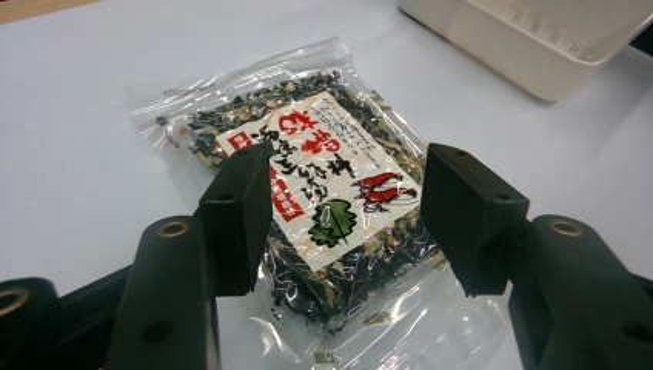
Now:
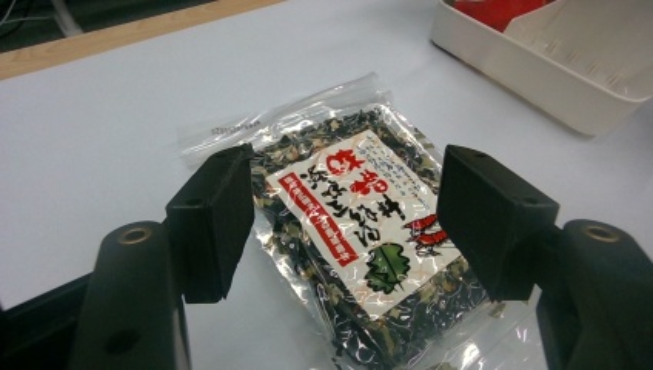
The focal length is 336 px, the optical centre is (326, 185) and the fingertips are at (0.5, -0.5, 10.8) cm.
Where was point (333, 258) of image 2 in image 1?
[278, 213]
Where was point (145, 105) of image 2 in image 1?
[94, 67]
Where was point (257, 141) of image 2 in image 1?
[210, 102]
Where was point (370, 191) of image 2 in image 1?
[321, 151]
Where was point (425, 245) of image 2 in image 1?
[373, 202]
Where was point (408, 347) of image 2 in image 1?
[350, 298]
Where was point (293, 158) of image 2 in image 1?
[245, 118]
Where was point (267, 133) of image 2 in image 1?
[220, 94]
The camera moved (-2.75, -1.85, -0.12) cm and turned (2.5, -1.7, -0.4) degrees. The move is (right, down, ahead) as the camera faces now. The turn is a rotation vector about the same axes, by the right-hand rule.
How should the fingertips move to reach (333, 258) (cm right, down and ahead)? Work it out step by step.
Same point in image 1: (278, 213)
Lens distortion: small
Corrected for the turn = (278, 213) rotated by (-2.5, 1.7, 0.4) degrees = (288, 227)
Shift in x = 288 - 333 = -45 px
Pixels from centre = 288 - 326 = -38 px
Depth = (focal length * move right - pixels from centre * move ahead) / shift = (336 * (-2.75) - (-38) * (-0.12)) / (-45) = (-924 - 4.56) / (-45) = -928.56 / (-45) = 20.6 cm
Right of the camera = (x - centre x) * depth / focal length = (333 - 326) * 20.6 / 336 = 0.4 cm
Down from the camera = (y - centre y) * depth / focal length = (258 - 185) * 20.6 / 336 = 4.5 cm
Offset = (right, down, depth) - fingertips = (0.4, 4.5, 20.6) - (0.5, -0.5, 10.8) = (-0.1, 5.0, 9.8) cm
Between the fingers? no
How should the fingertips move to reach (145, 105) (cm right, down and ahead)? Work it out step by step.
Same point in image 1: (94, 67)
Lens distortion: small
Corrected for the turn = (94, 67) rotated by (-2.5, 1.7, 0.4) degrees = (112, 84)
Shift in x = 112 - 145 = -33 px
Pixels from centre = 112 - 326 = -214 px
Depth = (focal length * move right - pixels from centre * move ahead) / shift = (336 * (-2.75) - (-214) * (-0.12)) / (-33) = (-924 - 25.68) / (-33) = -949.68 / (-33) = 28.8 cm
Right of the camera ~ -15.7 cm
Down from the camera ~ -6.9 cm
Offset = (right, down, depth) - fingertips = (-15.7, -6.9, 28.8) - (0.5, -0.5, 10.8) = (-16.2, -6.4, 18.0) cm
Between the fingers? no
